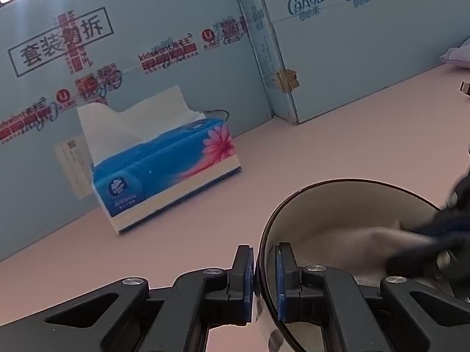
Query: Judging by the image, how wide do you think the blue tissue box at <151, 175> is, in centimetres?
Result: 7.3cm
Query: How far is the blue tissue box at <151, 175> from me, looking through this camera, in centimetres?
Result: 36.2cm
